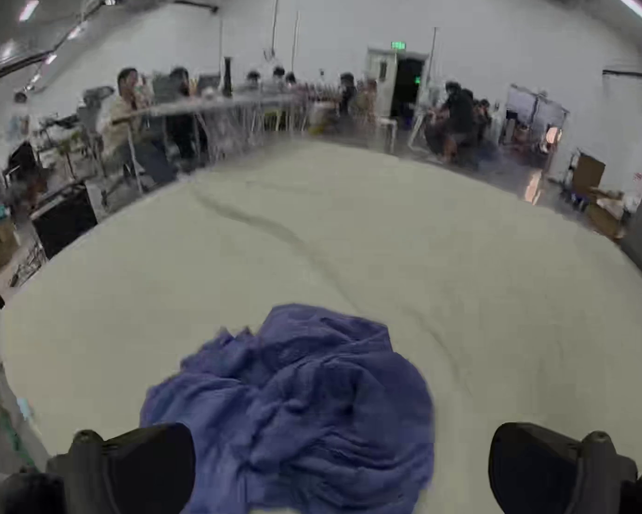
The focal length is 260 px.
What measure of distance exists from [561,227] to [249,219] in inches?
46.45

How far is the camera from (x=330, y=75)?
5840mm

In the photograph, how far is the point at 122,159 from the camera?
1.745 meters

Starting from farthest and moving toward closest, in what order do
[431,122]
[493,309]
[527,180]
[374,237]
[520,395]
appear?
[527,180], [431,122], [374,237], [493,309], [520,395]

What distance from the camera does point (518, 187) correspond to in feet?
11.472

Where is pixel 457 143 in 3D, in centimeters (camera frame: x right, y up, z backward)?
(199.8, 177.8, -344.9)

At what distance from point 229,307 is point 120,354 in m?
0.164

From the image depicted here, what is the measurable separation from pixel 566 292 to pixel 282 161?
936mm

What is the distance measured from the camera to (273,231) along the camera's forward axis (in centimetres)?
50.3

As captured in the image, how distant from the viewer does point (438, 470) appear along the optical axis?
179 millimetres

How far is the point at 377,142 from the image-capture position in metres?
3.945

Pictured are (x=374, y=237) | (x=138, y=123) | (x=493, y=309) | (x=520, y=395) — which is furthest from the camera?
(x=138, y=123)

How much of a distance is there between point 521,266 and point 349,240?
1.335 feet

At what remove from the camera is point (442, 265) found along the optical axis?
1.508ft

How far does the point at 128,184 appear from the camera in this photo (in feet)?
6.906

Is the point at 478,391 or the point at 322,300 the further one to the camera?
the point at 322,300

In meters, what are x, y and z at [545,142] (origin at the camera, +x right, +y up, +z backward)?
(5.496, 3.162, -4.716)

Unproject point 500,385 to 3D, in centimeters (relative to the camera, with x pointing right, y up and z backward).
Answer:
(22.9, -15.8, -25.6)

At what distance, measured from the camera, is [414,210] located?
651 millimetres

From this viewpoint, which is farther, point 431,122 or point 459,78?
point 459,78

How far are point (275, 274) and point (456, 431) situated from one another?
324 mm

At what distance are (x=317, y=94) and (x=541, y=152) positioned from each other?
18.486 ft

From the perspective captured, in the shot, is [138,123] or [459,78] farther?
[459,78]
